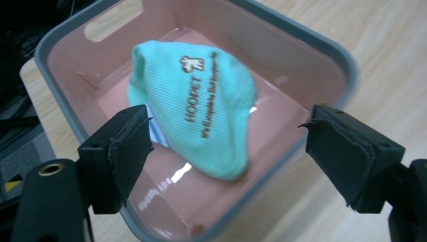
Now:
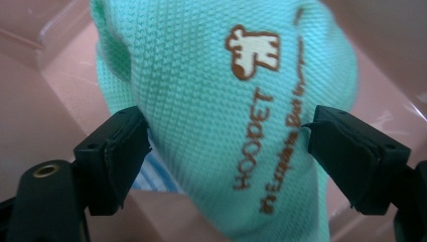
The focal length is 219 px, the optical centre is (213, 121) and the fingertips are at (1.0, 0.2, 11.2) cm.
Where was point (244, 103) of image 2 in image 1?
[188, 81]
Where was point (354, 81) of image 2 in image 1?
[252, 84]
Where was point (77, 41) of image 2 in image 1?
[117, 85]
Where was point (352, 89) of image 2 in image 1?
[251, 88]
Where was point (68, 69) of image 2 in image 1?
[111, 97]
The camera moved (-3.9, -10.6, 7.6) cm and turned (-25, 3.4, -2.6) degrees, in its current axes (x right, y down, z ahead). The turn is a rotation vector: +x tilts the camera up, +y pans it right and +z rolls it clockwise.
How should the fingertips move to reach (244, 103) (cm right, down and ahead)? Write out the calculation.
In image 1: (188, 81)
Lens distortion: small
With the camera's turn undone = (188, 81) rotated by (25, -3.4, 2.6) degrees = (173, -37)
Shift in y = -37 - 103 = -140 px
Pixels from centre = -37 - 121 = -158 px
Depth = (focal length · move down - pixels from centre · move ahead) / shift = (219 · (-10.6) - (-158) · 7.6) / (-140) = (-2321.4 - (-1200.8)) / (-140) = -1120.6 / (-140) = 8.0 cm
Right of the camera = (x - centre x) · depth / focal length = (244 - 213) · 8.0 / 219 = 1.1 cm
Down from the camera = (y - centre y) · depth / focal length = (103 - 121) · 8.0 / 219 = -0.7 cm
From the fingertips = (right, down, depth) - fingertips = (1.1, -0.7, 8.0) - (1.0, 0.2, 11.2) = (0.1, -0.9, -3.2) cm
Would the fingertips close on that exact spot? maybe
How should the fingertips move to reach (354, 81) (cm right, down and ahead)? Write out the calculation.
In image 1: (252, 84)
Lens distortion: small
With the camera's turn undone = (252, 84) rotated by (25, -3.4, 2.6) degrees = (249, -27)
Shift in y = -27 - 81 = -108 px
Pixels from centre = -27 - 121 = -148 px
Depth = (focal length · move down - pixels from centre · move ahead) / shift = (219 · (-10.6) - (-148) · 7.6) / (-108) = (-2321.4 - (-1124.8)) / (-108) = -1196.6 / (-108) = 11.1 cm
Right of the camera = (x - centre x) · depth / focal length = (354 - 213) · 11.1 / 219 = 7.1 cm
Down from the camera = (y - centre y) · depth / focal length = (81 - 121) · 11.1 / 219 = -2.0 cm
From the fingertips = (right, down, depth) - fingertips = (7.1, -2.0, 11.1) - (1.0, 0.2, 11.2) = (6.1, -2.2, -0.1) cm
Would the fingertips close on that exact spot? no
